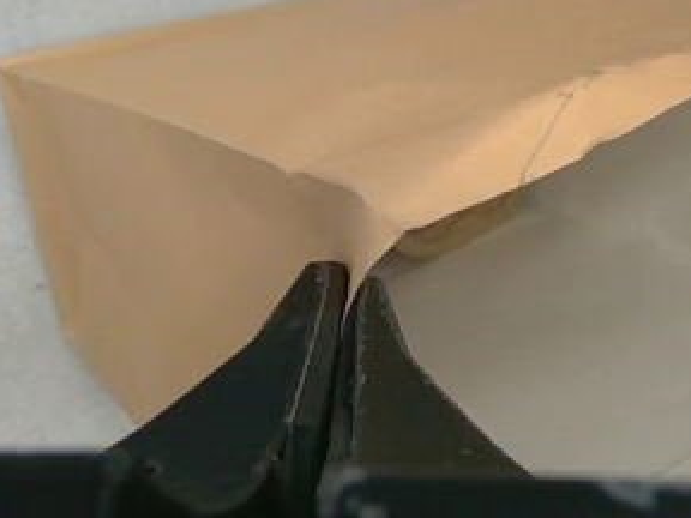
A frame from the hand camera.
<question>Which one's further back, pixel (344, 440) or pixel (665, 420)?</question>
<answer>pixel (665, 420)</answer>
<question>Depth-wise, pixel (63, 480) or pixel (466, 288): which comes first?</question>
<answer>pixel (63, 480)</answer>
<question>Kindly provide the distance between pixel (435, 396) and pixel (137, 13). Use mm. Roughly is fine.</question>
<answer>355</answer>
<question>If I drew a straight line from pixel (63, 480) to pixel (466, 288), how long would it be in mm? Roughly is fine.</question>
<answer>330</answer>
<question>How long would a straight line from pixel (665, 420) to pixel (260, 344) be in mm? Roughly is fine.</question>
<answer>193</answer>
